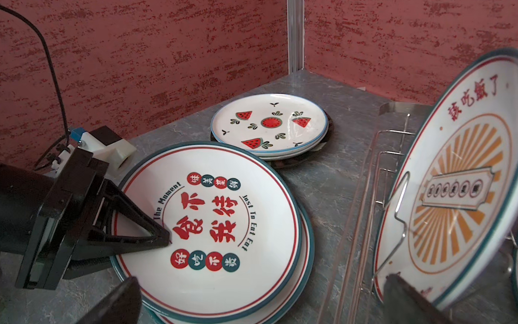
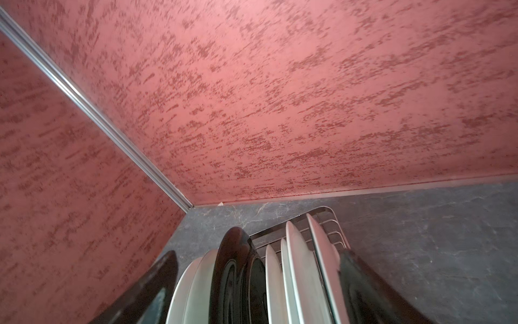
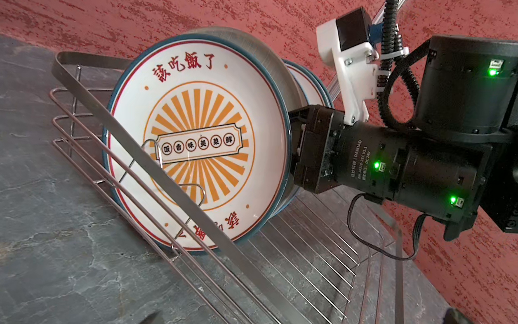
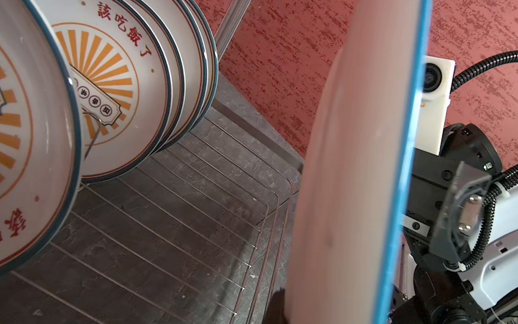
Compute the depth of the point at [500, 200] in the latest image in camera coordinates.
26.7 cm
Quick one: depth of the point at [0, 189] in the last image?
20.1 cm
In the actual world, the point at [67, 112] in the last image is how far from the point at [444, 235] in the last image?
27.1 cm
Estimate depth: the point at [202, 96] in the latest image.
32.5 cm
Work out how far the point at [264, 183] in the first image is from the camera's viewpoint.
30.8 cm
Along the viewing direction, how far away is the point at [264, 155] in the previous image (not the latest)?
27.2 cm
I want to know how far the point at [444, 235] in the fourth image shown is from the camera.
19.9 cm
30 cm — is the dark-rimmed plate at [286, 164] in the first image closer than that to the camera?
nope
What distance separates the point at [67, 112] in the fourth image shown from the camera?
16.9 cm
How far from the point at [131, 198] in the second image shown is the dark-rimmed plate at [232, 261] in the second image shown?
67.6 cm
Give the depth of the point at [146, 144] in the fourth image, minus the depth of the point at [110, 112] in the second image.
-36.0 cm
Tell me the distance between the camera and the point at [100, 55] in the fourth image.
29.3 cm
